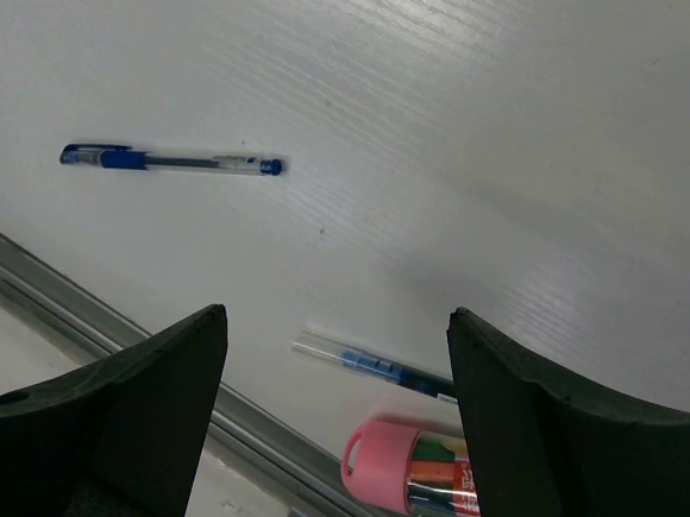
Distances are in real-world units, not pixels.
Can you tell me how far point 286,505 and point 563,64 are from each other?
1.027 ft

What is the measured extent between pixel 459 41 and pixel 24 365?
412 mm

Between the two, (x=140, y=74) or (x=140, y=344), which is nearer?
(x=140, y=344)

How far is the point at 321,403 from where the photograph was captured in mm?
281

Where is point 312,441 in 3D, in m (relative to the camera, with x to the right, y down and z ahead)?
(-0.021, 0.117, 0.298)

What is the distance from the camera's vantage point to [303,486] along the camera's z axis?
1.052ft

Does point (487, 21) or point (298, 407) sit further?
point (298, 407)

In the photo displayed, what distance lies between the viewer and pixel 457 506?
218mm

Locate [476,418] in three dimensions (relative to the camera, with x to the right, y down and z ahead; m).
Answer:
(0.033, 0.040, 0.115)

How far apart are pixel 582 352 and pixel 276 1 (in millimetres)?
207

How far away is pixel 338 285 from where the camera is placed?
24.5 cm

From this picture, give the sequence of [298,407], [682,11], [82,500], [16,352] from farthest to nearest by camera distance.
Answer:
[16,352] > [298,407] > [682,11] > [82,500]

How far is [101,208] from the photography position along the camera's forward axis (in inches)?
11.57

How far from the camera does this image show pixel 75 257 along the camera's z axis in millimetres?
322

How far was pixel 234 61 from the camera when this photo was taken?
222 millimetres

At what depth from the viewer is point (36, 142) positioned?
29.5 cm

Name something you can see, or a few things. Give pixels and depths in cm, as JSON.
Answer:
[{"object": "pink tube", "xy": [421, 474], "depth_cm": 22.7}, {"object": "blue pen", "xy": [171, 161], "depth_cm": 25.4}]

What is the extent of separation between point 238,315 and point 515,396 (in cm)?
21.6
